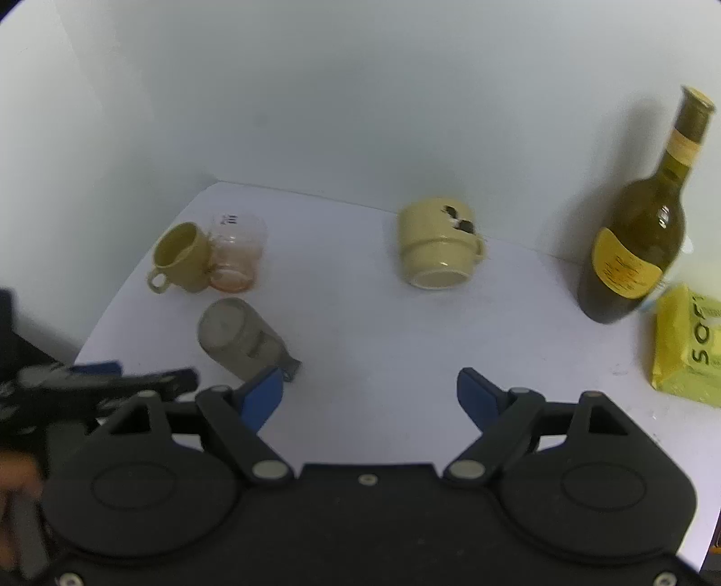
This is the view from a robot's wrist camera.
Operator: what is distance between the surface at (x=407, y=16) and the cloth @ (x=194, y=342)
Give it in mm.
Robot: not in view
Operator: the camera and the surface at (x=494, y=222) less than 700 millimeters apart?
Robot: yes
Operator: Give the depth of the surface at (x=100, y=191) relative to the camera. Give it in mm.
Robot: 697 millimeters
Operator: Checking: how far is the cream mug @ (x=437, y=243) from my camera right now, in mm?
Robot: 349 millimeters
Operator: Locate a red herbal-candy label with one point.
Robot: no red herbal-candy label in view
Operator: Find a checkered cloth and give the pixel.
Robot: not in frame
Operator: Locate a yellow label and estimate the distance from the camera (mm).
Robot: (x=626, y=267), 253 millimeters
